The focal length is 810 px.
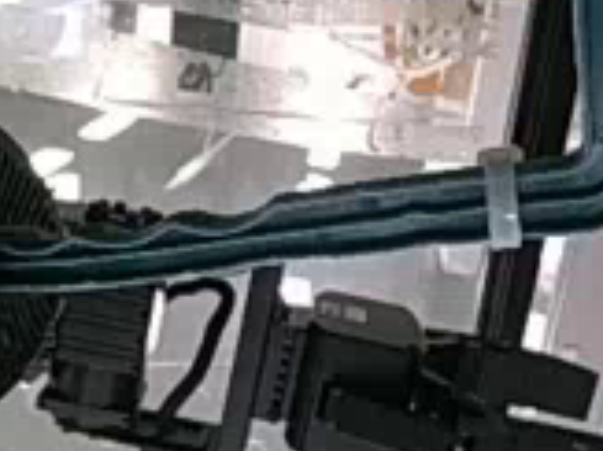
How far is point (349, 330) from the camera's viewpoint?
32.7 cm

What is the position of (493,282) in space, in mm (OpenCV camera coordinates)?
(145, 44, 602)

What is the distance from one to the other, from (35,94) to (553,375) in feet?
1.378

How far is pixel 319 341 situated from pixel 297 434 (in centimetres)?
4.0

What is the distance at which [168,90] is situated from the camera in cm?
59.8

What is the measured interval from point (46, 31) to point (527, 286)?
0.399 metres

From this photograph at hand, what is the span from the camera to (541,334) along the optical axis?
0.607 m

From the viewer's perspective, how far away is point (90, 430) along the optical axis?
1.152ft

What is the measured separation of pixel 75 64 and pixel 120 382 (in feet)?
1.050

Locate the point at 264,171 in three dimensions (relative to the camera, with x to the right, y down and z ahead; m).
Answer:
(-0.027, -0.040, 0.608)

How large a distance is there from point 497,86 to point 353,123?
0.356 feet

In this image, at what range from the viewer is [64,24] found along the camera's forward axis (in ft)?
1.931

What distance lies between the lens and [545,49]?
55.6cm

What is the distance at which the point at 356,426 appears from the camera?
30.8 centimetres

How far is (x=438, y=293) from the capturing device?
631mm

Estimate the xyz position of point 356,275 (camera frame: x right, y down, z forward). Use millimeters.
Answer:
(44, 40, 635)

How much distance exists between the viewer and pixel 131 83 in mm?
598

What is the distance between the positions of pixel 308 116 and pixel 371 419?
0.332 m
